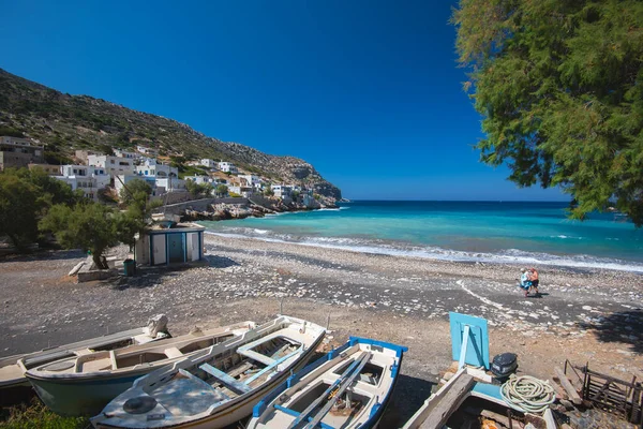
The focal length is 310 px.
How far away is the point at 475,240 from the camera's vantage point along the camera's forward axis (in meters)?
33.9

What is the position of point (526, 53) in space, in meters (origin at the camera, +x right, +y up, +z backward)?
(4.62, 3.63, -6.87)

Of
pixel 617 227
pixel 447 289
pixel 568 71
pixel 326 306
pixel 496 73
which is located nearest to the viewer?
pixel 568 71

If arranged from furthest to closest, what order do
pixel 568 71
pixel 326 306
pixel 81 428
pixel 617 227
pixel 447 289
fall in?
1. pixel 617 227
2. pixel 447 289
3. pixel 326 306
4. pixel 568 71
5. pixel 81 428

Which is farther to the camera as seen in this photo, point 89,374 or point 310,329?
point 310,329

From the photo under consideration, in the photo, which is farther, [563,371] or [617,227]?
[617,227]

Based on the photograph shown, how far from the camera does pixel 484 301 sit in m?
12.6

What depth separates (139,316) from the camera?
10.4 meters

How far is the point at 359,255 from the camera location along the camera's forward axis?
78.0ft

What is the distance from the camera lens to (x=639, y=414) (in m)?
4.74

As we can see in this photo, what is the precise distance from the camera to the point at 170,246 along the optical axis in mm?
17859

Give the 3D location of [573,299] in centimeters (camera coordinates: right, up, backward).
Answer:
(1069, -361, -1294)

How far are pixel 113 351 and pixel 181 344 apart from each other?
122cm

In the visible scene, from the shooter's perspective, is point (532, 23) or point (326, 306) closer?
point (532, 23)

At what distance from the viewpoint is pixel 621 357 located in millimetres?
7727

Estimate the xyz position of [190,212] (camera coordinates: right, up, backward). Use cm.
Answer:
(-2632, 32, -6122)

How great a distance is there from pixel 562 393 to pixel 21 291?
18230 millimetres

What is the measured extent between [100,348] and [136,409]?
303cm

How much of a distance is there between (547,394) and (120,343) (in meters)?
8.41

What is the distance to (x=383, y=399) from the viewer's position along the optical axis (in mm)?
4785

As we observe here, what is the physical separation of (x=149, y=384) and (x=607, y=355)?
34.8ft

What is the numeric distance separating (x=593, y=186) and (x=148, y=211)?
18711 millimetres

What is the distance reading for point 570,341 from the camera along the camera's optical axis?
8781mm
